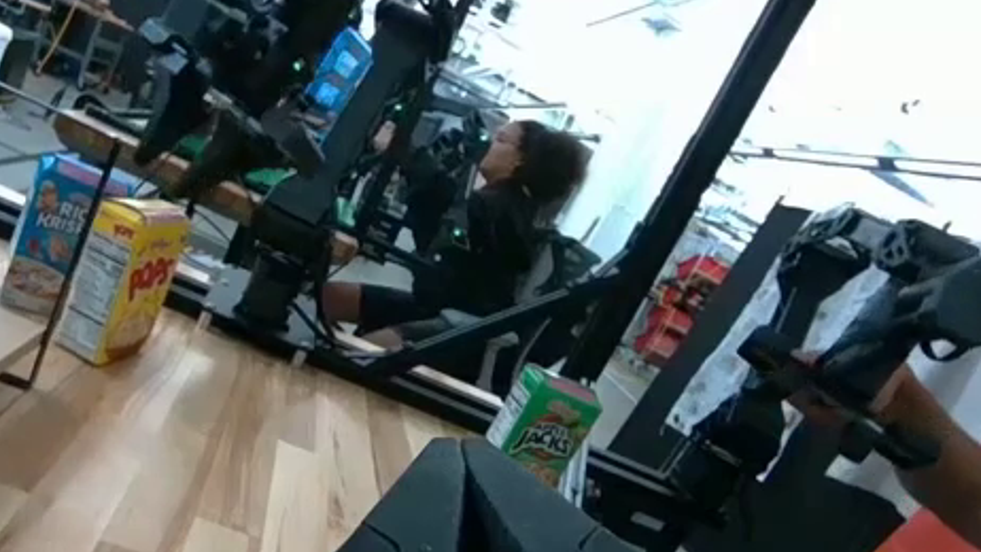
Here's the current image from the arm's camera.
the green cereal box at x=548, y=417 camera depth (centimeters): 66.9
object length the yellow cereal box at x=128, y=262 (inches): 5.3
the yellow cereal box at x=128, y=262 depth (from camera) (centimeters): 52.6
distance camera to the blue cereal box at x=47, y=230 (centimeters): 55.3
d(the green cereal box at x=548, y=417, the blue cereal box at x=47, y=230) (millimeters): 473
